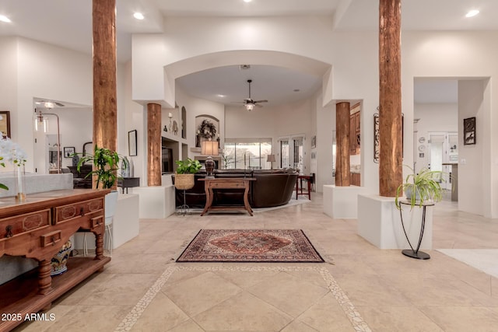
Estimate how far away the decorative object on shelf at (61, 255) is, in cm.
193.0
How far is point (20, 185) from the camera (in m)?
1.634
